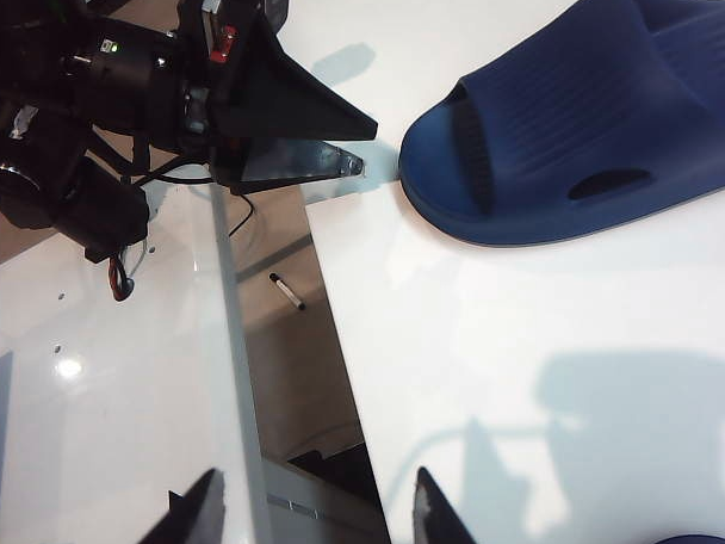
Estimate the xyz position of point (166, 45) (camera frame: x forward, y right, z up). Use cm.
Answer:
(26.4, -9.4, 10.9)

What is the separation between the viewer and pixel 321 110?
0.897 ft

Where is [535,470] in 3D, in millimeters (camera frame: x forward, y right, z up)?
(248, 79, -91)

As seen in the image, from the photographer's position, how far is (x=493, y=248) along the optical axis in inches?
12.16

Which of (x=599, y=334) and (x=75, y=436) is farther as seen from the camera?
(x=75, y=436)

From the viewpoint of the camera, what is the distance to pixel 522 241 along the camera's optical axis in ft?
0.961

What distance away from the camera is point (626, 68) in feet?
0.778

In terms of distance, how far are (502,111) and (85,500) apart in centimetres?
35.2

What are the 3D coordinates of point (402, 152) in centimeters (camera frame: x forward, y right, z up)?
(32.9, 2.4, 7.3)

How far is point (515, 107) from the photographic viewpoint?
0.275m

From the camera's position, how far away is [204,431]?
0.343m

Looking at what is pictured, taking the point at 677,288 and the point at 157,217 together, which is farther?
the point at 157,217

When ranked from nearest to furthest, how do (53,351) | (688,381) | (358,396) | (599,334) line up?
(688,381) < (599,334) < (358,396) < (53,351)

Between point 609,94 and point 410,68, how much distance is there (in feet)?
0.635

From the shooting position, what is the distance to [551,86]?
264 millimetres

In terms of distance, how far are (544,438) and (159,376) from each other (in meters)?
0.259

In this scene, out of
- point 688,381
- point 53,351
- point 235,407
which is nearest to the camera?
point 688,381

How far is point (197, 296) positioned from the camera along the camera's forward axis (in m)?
0.400

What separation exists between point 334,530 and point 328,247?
0.470m

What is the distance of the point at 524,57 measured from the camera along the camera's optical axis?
0.924ft

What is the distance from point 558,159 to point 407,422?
0.501 ft

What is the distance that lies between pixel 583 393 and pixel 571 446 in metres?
0.025

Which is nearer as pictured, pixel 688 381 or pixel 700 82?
pixel 688 381
